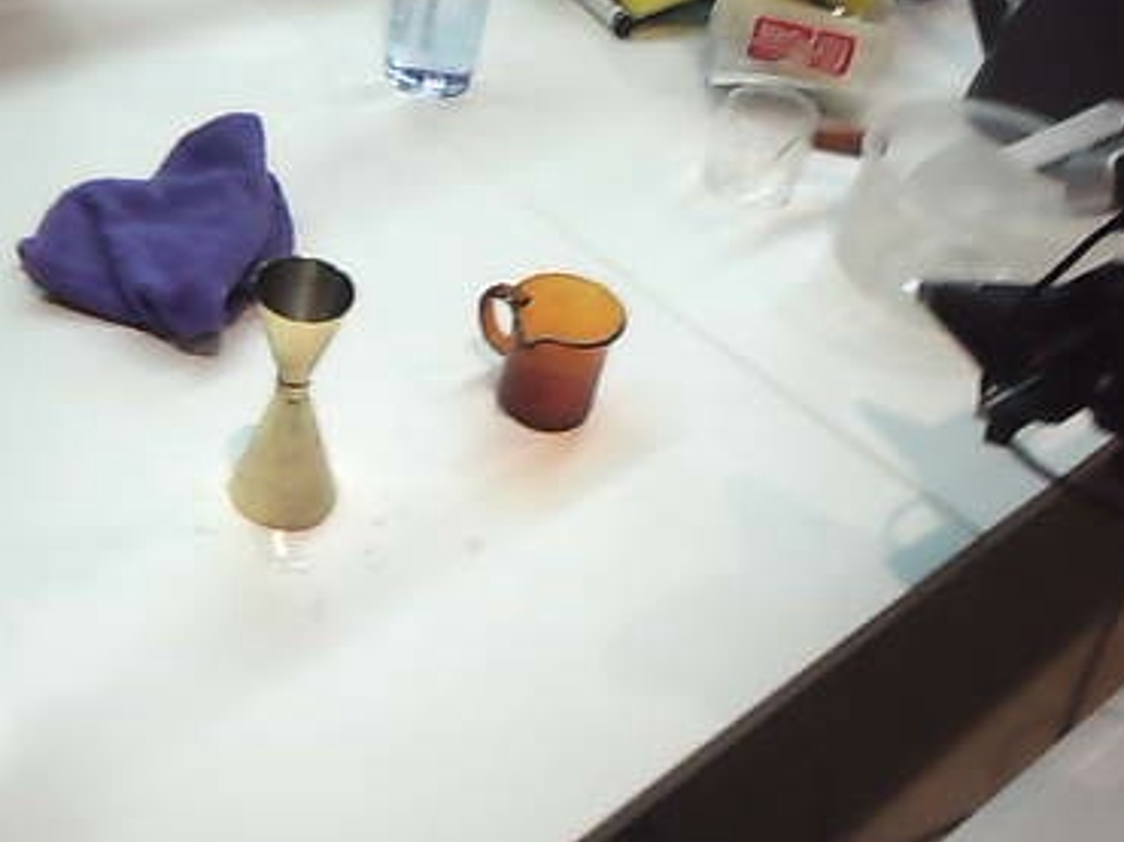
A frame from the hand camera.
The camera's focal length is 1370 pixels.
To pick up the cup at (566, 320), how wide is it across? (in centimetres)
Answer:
I'd estimate 6 centimetres.
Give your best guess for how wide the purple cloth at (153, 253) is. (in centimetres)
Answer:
Maybe 13 centimetres.
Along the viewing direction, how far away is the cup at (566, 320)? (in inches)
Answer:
27 inches, roughly.
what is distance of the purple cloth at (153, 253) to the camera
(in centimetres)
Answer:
I'd say 73 centimetres.
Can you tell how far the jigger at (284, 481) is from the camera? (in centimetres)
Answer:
Approximately 63 centimetres.
